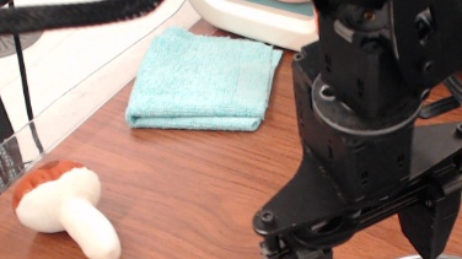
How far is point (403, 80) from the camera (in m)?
0.25
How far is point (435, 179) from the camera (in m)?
0.32
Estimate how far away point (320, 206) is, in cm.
29.3
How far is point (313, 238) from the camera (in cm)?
30.1
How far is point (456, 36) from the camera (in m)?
0.24
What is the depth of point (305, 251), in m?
0.30
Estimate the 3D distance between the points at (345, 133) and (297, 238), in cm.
5.8
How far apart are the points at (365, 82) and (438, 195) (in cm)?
8.6
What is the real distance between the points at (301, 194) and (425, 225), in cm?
7.0
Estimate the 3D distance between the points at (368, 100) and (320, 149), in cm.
5.2
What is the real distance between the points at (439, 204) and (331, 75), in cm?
8.6
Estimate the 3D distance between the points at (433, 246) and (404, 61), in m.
0.13
